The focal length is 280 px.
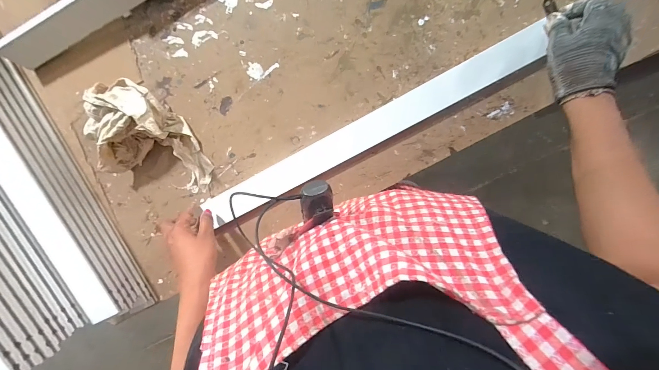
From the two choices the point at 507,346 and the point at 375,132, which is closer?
the point at 507,346

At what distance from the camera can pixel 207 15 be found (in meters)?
0.491

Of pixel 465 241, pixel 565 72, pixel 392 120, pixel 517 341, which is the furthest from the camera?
pixel 392 120

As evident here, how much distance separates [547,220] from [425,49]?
51.12 inches

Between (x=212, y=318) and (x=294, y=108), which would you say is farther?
(x=294, y=108)

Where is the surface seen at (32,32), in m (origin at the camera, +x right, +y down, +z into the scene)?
(-0.483, -0.249, 0.464)

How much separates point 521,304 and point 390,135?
358mm

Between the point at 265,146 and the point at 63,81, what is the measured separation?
39.2 cm

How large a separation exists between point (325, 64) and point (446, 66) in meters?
0.202

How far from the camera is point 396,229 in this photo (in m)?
0.205

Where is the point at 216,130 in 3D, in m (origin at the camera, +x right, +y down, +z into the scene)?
(-0.205, -0.098, 0.515)

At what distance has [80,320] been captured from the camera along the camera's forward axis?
1.544ft

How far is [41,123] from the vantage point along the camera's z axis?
50.9 centimetres

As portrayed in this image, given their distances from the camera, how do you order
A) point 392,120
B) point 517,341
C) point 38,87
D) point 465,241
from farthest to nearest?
1. point 38,87
2. point 392,120
3. point 465,241
4. point 517,341

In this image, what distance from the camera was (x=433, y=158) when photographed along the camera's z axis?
0.494 meters

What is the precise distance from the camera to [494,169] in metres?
1.372

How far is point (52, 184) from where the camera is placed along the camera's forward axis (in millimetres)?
474

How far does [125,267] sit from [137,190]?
5.69 inches

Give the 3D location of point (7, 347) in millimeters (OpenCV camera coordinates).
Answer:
(-417, 210, 369)

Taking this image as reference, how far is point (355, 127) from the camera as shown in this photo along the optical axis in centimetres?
48.5

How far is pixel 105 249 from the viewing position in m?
0.512

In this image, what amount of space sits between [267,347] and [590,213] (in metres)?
0.400

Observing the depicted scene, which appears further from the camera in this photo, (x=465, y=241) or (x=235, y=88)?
(x=235, y=88)
